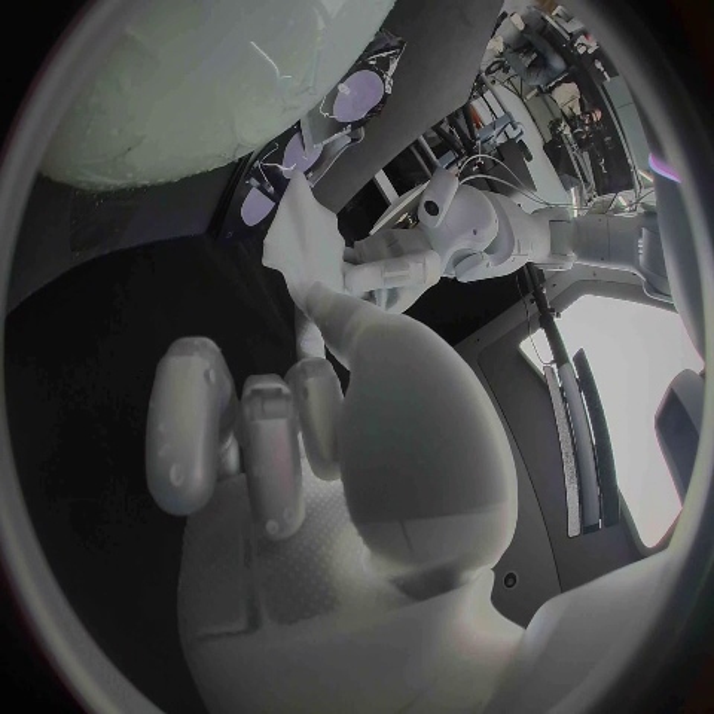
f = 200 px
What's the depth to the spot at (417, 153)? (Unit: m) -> Roughly 1.28 m from the viewpoint.
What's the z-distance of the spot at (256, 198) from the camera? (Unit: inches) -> Roughly 10 in.
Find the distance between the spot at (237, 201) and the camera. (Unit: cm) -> Around 22 cm.
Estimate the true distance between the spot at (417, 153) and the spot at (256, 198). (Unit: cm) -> 168 cm or so.
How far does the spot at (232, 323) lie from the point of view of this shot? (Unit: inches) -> 22 in.
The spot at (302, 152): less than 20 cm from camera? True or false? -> False.
